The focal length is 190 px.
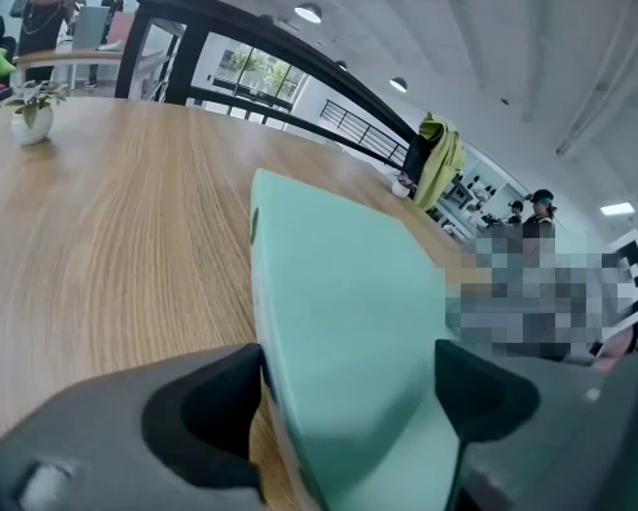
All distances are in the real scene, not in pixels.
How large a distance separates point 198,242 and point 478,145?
6.213m

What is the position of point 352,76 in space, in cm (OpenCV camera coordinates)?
(9.8, -64.5, 54.2)

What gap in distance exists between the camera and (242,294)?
0.466 feet

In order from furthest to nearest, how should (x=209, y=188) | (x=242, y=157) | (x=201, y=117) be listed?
(x=201, y=117), (x=242, y=157), (x=209, y=188)

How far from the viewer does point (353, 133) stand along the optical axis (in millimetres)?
6252

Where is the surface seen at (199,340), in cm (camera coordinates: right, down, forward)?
(-7.3, 5.1, 10.7)

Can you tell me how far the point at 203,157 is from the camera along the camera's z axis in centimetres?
24.2

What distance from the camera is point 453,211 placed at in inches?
53.73

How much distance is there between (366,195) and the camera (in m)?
0.435

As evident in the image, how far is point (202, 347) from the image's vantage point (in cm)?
10.5

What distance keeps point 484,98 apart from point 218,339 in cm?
638.7

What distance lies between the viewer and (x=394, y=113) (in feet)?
2.470

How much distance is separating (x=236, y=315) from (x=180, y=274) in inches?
1.95

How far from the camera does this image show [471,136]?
3.695m

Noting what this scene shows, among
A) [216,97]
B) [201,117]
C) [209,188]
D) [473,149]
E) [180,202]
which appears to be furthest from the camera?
[473,149]

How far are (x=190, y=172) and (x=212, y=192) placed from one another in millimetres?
46

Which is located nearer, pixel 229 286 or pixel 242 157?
pixel 229 286

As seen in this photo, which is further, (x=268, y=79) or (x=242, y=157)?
(x=268, y=79)

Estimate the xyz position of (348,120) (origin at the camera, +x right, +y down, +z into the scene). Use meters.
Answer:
(0.969, -4.994, 6.263)

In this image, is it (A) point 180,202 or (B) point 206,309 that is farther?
(A) point 180,202

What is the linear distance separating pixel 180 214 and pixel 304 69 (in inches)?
24.52

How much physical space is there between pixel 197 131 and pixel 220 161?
117mm

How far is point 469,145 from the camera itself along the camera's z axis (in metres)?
3.883
